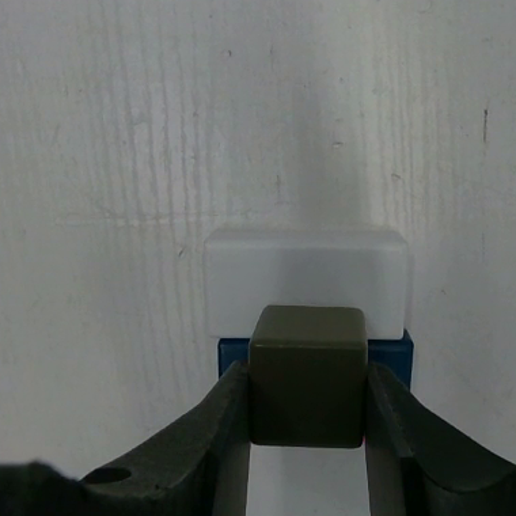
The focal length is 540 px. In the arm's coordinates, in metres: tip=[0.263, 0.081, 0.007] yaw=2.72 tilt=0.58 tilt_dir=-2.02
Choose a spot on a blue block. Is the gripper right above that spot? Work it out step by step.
Blue block: pixel (394, 355)
Spot straight below the gripper: (311, 356)
Offset right in the picture ≈ 0.025 m
Offset up in the picture ≈ -0.004 m
Picture right, in the arm's axes = (cos(yaw), sin(yaw)) = (cos(2.72), sin(2.72)) = (-0.912, 0.409)
Picture up, in the arm's axes = (-sin(yaw), cos(yaw)) = (-0.409, -0.912)
Move = offset right × picture right + offset up × picture up = 0.025 × (-0.912, 0.409) + (-0.004) × (-0.409, -0.912) = (-0.021, 0.014) m
Goal = tip + move = (0.263, 0.081) + (-0.021, 0.014) = (0.242, 0.095) m
Length of the move = √((-0.021)² + 0.014²) = 0.025 m
Lined up (within 0.02 m)? 0.025 ≥ 0.02, so no
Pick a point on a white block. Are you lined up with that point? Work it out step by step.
White block: pixel (258, 269)
Spot straight below the gripper: (311, 356)
Offset right in the picture ≈ -0.015 m
Offset up in the picture ≈ 0.023 m
Picture right, in the arm's axes = (cos(yaw), sin(yaw)) = (cos(2.72), sin(2.72)) = (-0.912, 0.409)
Picture up, in the arm's axes = (-sin(yaw), cos(yaw)) = (-0.409, -0.912)
Move = offset right × picture right + offset up × picture up = -0.015 × (-0.912, 0.409) + 0.023 × (-0.409, -0.912) = (0.004, -0.027) m
Goal = tip + move = (0.263, 0.081) + (0.004, -0.027) = (0.267, 0.054) m
Length of the move = √(0.004² + (-0.027)²) = 0.027 m
Lined up (within 0.02 m)? 0.027 ≥ 0.02, so no
